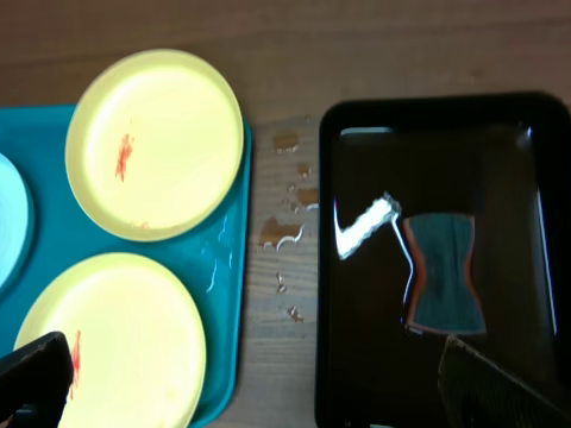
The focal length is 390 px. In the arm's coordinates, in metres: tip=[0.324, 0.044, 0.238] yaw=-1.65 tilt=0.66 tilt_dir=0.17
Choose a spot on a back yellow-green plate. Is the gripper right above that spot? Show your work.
Back yellow-green plate: pixel (118, 302)
Going straight down, the gripper lands at: (310, 311)
Gap right in the image ≈ -0.178 m
Gap up in the image ≈ 0.007 m
Image right, in the arm's axes = (cos(yaw), sin(yaw)) = (cos(-1.65), sin(-1.65)) = (-0.079, -0.997)
Image up, in the arm's axes = (-sin(yaw), cos(yaw)) = (0.997, -0.079)
Move = gap right · image right + gap up · image up = -0.178 · (-0.079, -0.997) + 0.007 · (0.997, -0.079) = (0.021, 0.177) m
Goal = tip + move = (0.324, 0.044) + (0.021, 0.177) = (0.345, 0.221) m
Length of the move = √(0.021² + 0.177²) = 0.178 m
Lined up (within 0.02 m)? 0.178 ≥ 0.02, so no
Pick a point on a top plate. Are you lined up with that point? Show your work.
Top plate: pixel (155, 137)
Going straight down, the gripper lands at: (310, 311)
Gap right in the image ≈ -0.150 m
Gap up in the image ≈ 0.170 m
Image right, in the arm's axes = (cos(yaw), sin(yaw)) = (cos(-1.65), sin(-1.65)) = (-0.079, -0.997)
Image up, in the arm's axes = (-sin(yaw), cos(yaw)) = (0.997, -0.079)
Move = gap right · image right + gap up · image up = -0.150 · (-0.079, -0.997) + 0.170 · (0.997, -0.079) = (0.181, 0.136) m
Goal = tip + move = (0.324, 0.044) + (0.181, 0.136) = (0.505, 0.180) m
Length of the move = √(0.181² + 0.136²) = 0.226 m
Lined up (within 0.02 m)? 0.226 ≥ 0.02, so no
